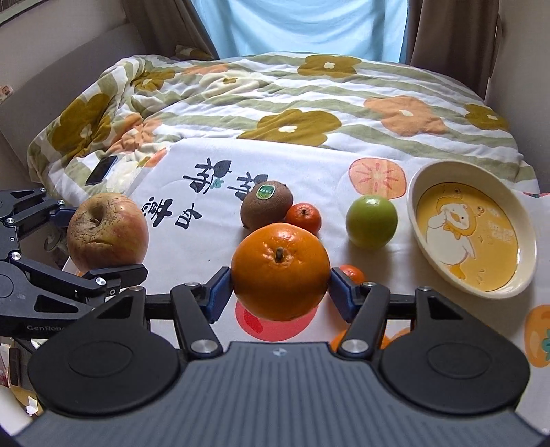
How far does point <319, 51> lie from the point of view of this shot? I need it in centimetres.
About 130.8 cm.

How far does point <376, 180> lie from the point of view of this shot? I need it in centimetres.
About 32.0 cm.

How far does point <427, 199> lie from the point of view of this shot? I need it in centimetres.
About 28.1 cm.

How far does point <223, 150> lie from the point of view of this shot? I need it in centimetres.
About 38.8 cm.

